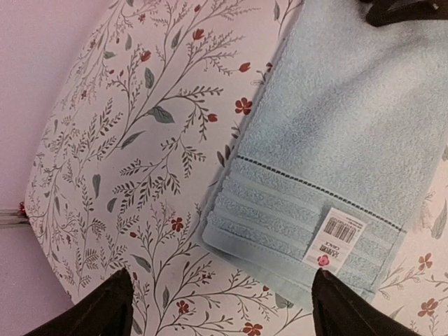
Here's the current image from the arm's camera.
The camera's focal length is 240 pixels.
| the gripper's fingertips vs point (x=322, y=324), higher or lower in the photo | higher |
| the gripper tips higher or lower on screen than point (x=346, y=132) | lower |
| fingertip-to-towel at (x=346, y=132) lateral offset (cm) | right 10 |
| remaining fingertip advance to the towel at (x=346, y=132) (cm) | 10 |
